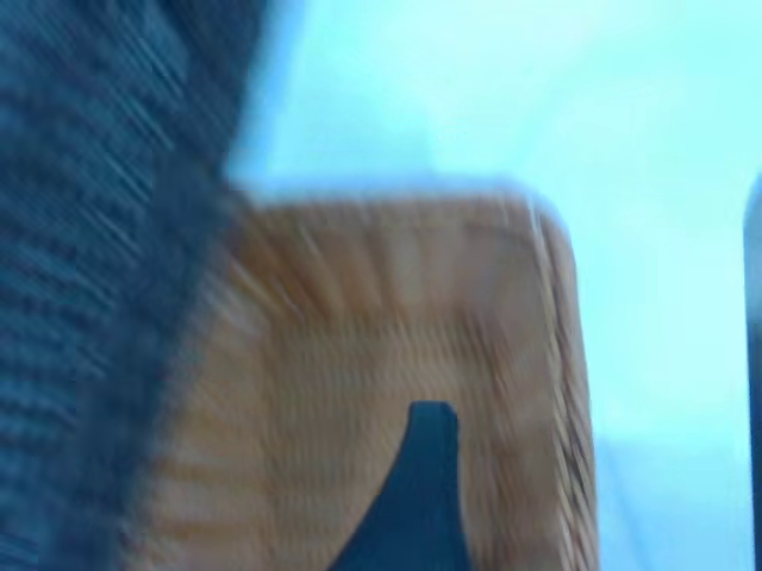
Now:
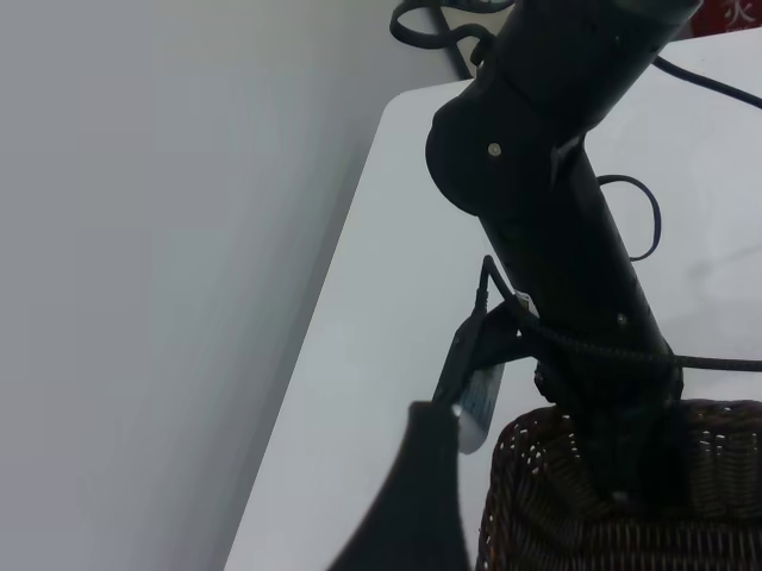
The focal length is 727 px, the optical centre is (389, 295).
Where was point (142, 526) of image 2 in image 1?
out of view
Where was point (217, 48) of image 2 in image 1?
out of view
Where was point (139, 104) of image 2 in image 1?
out of view
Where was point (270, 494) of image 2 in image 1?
out of view
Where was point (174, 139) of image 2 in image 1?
out of view
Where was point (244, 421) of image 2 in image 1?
out of view
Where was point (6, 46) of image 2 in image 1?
out of view
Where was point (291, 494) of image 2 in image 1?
out of view
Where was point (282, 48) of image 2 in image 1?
out of view
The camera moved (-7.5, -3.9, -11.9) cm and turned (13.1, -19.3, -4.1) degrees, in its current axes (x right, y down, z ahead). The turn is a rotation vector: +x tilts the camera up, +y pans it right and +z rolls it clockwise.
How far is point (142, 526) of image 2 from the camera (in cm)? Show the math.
Same point in image 1: out of view, so can't triangulate
Estimated depth ≈ 69.6 cm
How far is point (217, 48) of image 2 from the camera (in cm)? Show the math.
Same point in image 1: out of view, so can't triangulate
Estimated depth ≈ 76.6 cm
